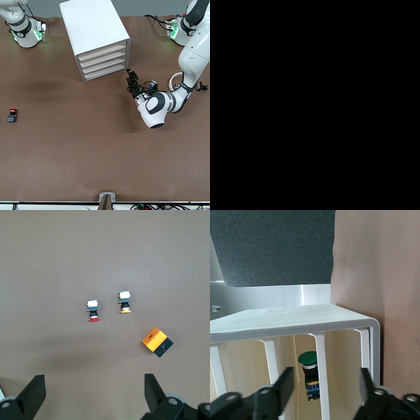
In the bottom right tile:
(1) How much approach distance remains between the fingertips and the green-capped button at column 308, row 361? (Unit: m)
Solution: Still 0.113 m.
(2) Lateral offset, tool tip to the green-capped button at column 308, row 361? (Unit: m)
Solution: I'd say 0.037 m left.
